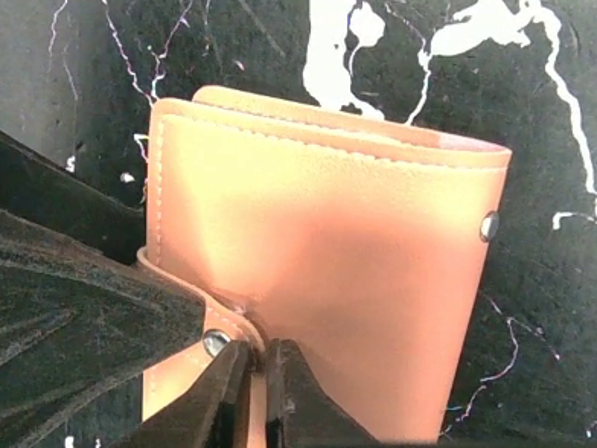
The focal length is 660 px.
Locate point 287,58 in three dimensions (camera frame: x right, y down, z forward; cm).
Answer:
(-0.3, -3.7, 15.2)

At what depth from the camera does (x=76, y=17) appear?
168mm

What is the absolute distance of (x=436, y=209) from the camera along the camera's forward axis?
0.436 feet

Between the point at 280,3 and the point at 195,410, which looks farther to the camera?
the point at 280,3

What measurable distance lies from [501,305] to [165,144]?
0.085 metres

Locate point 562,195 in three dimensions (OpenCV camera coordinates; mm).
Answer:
(55, -6, 140)

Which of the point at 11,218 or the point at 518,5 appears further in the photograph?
the point at 518,5

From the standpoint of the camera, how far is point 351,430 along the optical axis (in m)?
0.090

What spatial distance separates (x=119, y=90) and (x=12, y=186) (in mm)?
39

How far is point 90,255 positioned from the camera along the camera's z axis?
0.126m

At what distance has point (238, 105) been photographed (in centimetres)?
15.5

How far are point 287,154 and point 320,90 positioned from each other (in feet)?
0.071

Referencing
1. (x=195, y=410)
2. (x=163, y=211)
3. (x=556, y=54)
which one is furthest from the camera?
(x=163, y=211)

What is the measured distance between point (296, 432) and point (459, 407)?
8.6 centimetres

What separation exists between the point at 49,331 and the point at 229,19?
0.264ft

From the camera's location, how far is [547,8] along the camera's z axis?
0.433ft

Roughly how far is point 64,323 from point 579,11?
11.6 cm

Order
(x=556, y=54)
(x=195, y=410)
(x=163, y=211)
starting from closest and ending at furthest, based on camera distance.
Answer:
(x=195, y=410) < (x=556, y=54) < (x=163, y=211)

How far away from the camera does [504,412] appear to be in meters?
0.157

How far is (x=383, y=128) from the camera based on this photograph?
0.145 m

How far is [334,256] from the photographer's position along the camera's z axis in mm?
142

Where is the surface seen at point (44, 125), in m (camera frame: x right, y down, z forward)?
(-0.069, -0.026, 0.180)

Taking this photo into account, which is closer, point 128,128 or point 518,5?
point 518,5
